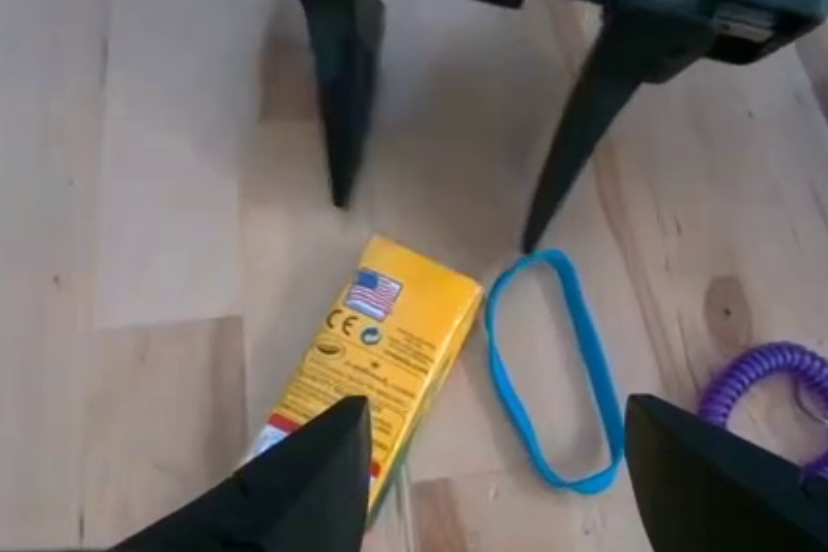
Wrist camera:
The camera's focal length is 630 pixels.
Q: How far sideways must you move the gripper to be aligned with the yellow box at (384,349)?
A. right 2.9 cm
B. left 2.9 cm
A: B
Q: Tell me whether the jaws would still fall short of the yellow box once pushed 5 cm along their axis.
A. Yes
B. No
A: A
